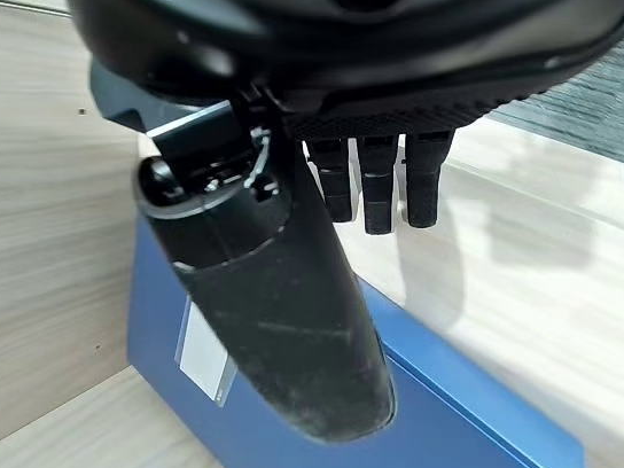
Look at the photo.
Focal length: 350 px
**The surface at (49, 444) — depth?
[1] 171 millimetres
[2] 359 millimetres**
2

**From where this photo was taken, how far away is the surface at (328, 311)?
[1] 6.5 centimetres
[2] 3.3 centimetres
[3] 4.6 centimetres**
1

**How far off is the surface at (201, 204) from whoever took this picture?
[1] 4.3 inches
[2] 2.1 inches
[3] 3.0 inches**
2

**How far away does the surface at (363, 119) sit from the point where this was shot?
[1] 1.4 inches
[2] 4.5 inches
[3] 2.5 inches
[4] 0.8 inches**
3

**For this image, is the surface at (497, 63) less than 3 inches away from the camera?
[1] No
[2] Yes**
2

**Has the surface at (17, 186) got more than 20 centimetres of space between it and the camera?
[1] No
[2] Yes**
2

